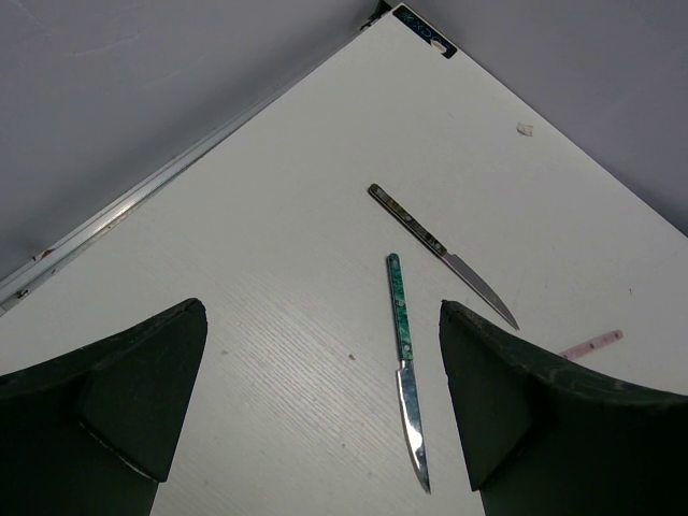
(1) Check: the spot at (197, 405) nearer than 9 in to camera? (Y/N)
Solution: N.
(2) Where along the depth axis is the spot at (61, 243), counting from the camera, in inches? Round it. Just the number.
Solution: 15
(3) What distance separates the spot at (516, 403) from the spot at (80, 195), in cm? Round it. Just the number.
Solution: 43
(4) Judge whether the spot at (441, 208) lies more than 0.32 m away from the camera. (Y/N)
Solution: Y.
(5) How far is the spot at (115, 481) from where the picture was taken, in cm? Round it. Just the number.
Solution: 9
